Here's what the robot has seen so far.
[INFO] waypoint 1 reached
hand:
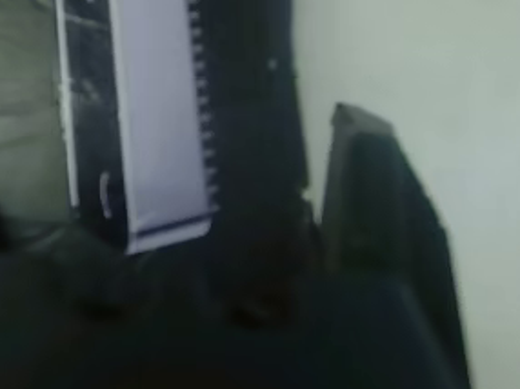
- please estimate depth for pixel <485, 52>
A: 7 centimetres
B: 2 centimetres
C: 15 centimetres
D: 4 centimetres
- C: 15 centimetres
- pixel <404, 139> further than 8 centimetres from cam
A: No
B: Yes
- B: Yes
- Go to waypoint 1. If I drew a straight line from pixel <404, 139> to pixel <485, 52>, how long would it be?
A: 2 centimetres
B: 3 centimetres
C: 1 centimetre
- B: 3 centimetres
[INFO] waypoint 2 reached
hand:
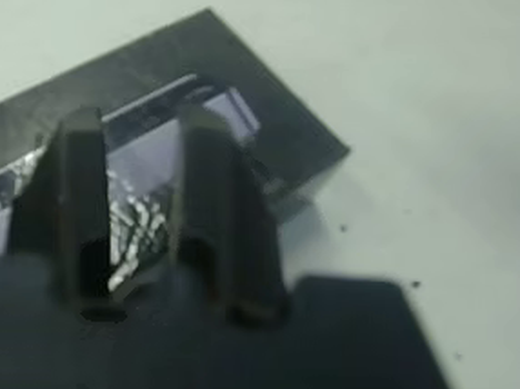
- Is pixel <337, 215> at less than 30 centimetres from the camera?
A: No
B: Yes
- B: Yes
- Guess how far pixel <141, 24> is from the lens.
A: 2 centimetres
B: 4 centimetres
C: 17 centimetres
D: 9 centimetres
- C: 17 centimetres
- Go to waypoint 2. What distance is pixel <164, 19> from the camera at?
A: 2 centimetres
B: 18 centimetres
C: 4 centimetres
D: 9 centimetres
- B: 18 centimetres
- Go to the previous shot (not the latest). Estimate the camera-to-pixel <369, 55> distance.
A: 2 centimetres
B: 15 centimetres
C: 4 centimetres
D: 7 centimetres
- B: 15 centimetres
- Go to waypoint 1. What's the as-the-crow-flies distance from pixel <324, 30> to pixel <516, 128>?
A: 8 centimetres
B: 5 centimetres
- B: 5 centimetres
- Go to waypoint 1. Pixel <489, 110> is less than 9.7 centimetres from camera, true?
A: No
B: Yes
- A: No
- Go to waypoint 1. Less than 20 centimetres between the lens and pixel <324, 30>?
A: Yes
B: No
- A: Yes
